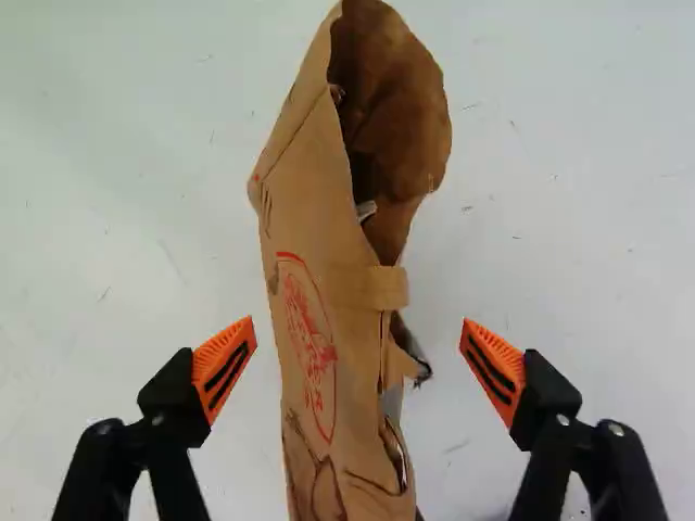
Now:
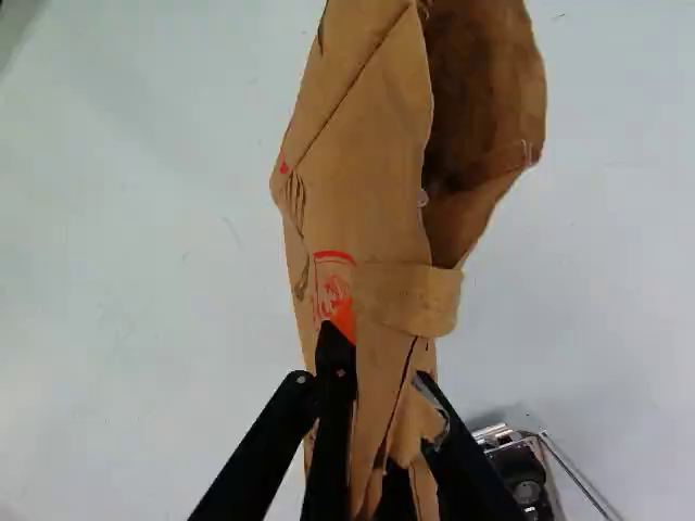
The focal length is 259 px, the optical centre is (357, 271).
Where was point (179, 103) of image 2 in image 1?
[103, 88]
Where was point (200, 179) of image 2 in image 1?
[127, 189]
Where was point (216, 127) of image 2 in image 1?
[151, 119]
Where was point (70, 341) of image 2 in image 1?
out of view
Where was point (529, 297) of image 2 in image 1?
[577, 348]
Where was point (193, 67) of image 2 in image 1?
[125, 42]
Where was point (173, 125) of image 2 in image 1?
[93, 116]
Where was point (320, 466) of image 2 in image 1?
on the gripper
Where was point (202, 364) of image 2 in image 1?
hidden
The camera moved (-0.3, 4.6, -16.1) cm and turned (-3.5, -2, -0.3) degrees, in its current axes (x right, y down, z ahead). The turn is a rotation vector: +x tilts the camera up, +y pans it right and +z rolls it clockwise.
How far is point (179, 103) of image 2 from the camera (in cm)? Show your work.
Same point in image 1: (103, 88)
Lens distortion: too large to triangulate
Estimated depth ≈ 54.4 cm
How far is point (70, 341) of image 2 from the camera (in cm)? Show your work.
Same point in image 1: out of view, so can't triangulate
Estimated depth ≈ 62.8 cm
